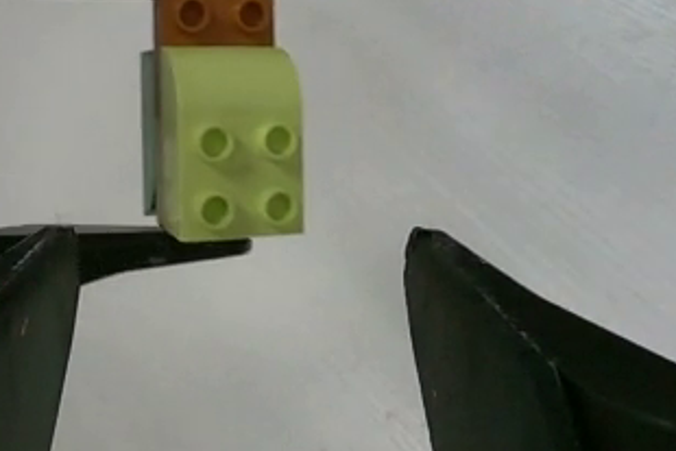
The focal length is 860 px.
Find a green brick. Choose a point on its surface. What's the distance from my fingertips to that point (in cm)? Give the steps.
Where the fingertips would meet: at (239, 245), depth ≈ 14.9 cm
Green brick: at (230, 101), depth ≈ 20.7 cm
Forward = object depth - fingertip depth = 20.7 - 14.9 = 5.8 cm
Right of the fingertips ≈ -0.2 cm
Down from the fingertips ≈ -2.6 cm
Total distance = sqrt(forward^2 + right^2 + down^2) = sqrt(5.8^2 + (-0.2)^2 + (-2.6)^2) = 6.4 cm
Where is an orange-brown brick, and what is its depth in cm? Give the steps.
Location: (190, 14)
Edges: (155, 17), (273, 17)
Size in the image = 273 - 155 = 118 px
Physical size ≈ 3.1 cm
Distance = focal length * physical size / size in the image = 860 * 3.1 / 118 = 22.6 cm
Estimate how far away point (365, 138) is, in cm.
42.7
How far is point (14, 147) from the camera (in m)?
0.595
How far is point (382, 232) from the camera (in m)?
0.411
